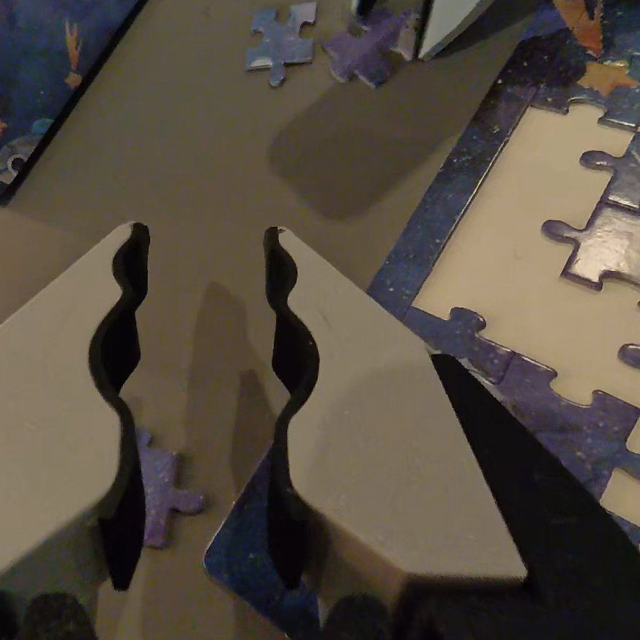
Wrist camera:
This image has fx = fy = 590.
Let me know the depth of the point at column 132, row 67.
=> approximately 242 mm
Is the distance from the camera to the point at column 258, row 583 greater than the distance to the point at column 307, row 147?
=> no
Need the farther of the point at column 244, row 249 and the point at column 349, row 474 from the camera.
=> the point at column 244, row 249
